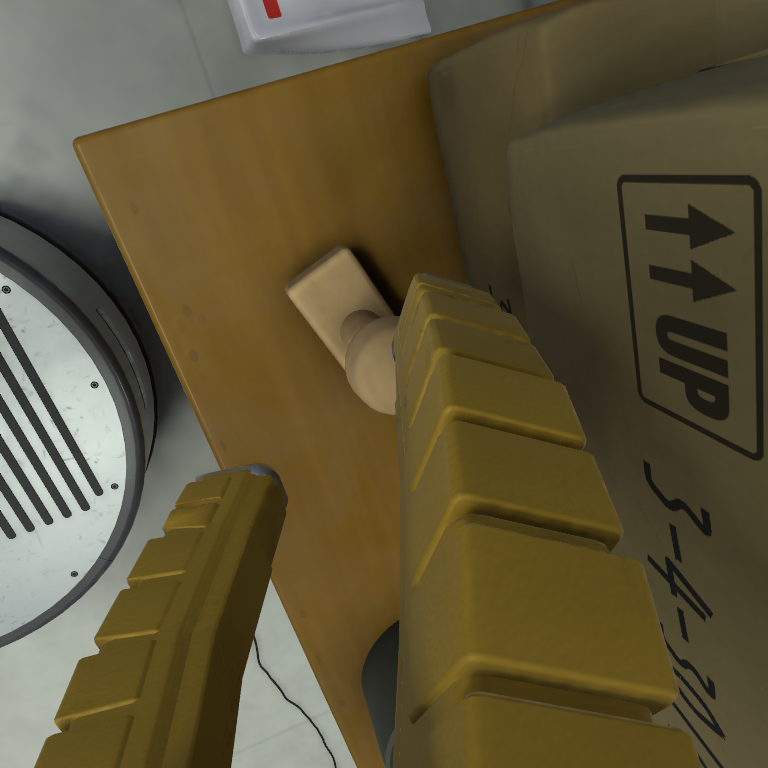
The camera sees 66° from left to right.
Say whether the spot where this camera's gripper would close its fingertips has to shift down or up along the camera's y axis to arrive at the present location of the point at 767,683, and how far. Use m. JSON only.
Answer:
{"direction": "down", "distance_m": 0.041}

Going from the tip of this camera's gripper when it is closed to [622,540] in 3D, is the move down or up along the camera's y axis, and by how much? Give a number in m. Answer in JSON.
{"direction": "down", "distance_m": 0.023}

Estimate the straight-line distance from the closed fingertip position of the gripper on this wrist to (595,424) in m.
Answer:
0.057

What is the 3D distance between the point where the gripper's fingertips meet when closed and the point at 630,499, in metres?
0.063

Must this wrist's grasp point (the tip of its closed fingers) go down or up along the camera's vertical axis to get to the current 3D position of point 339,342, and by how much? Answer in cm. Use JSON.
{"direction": "up", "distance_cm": 3.7}

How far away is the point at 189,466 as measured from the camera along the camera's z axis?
3.250 ft

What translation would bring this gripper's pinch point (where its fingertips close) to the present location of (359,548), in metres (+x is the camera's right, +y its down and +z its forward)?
(-0.013, 0.061, 0.151)

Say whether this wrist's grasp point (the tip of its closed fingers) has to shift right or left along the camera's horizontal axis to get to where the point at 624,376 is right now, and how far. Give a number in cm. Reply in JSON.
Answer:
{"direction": "right", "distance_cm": 5.3}

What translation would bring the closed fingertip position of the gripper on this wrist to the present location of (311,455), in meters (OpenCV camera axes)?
(-0.034, 0.012, 0.127)

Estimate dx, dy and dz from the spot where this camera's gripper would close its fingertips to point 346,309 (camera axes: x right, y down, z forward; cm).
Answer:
(-1.6, -5.0, 9.2)

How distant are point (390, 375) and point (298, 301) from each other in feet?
0.214

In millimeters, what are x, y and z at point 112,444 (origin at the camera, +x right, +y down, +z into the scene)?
(-321, 72, 695)

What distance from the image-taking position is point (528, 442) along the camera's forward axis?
0.203ft

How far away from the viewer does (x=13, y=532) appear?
697 mm

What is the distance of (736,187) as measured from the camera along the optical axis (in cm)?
8.6

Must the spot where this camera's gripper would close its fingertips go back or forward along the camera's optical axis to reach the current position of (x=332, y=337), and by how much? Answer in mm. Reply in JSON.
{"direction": "forward", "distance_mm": 94}

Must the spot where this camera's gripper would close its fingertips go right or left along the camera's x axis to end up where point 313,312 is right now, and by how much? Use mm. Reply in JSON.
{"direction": "left", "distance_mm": 28}

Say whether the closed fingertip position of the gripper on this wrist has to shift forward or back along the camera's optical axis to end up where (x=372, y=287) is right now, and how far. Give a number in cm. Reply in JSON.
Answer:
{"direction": "forward", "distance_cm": 9.2}
